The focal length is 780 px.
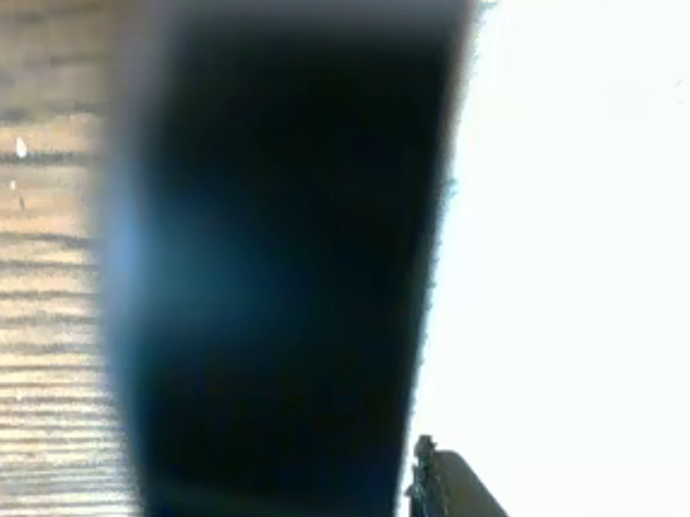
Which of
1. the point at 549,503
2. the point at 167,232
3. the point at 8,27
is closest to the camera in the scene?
the point at 8,27

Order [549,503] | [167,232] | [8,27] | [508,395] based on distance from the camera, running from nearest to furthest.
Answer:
1. [8,27]
2. [167,232]
3. [508,395]
4. [549,503]

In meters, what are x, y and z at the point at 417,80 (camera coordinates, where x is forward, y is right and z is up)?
(0.096, 0.009, 0.022)

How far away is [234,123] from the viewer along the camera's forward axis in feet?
0.327

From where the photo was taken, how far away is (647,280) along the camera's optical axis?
0.386ft

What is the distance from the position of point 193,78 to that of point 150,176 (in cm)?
1.7

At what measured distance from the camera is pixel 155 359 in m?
0.129

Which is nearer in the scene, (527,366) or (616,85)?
(616,85)

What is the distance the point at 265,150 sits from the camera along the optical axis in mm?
102

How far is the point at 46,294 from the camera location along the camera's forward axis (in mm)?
119

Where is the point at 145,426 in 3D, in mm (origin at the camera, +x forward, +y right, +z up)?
(140, -35, -29)

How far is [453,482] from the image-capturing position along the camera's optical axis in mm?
83

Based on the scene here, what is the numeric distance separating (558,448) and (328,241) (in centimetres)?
6.5

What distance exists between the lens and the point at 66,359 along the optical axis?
0.421 feet

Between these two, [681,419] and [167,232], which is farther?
[681,419]

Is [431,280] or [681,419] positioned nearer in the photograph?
[431,280]

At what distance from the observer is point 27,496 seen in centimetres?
15.5

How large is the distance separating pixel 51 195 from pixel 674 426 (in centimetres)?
11.3

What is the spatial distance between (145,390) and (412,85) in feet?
0.234

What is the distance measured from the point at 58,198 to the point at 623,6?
7.7 centimetres

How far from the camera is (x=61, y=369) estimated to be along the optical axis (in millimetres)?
130

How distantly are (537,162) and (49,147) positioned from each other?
0.210ft

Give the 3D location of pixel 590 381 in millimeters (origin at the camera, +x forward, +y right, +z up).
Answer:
(133, 42, -21)
